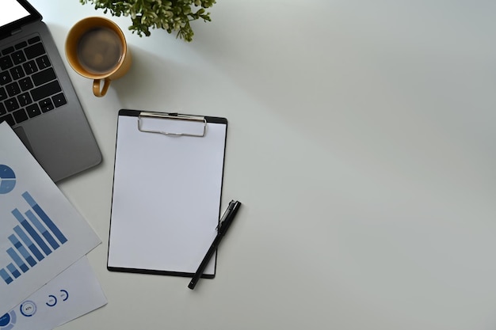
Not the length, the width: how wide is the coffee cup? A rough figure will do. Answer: Around 81 mm.
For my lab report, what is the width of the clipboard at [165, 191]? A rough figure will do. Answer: Around 148 mm.
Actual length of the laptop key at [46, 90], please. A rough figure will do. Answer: Around 41 mm.
